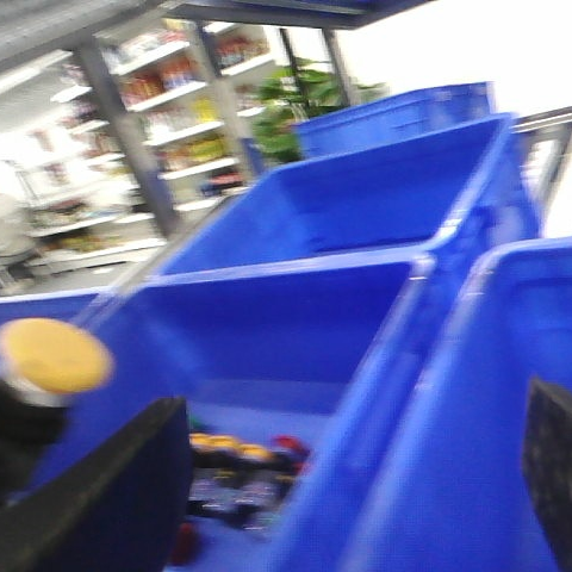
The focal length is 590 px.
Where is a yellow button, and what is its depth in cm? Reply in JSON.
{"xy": [47, 352], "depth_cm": 22.1}
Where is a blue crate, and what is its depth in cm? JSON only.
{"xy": [391, 119], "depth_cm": 161.2}
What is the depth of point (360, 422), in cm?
37.9
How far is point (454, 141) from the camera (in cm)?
78.5
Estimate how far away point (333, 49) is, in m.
2.123
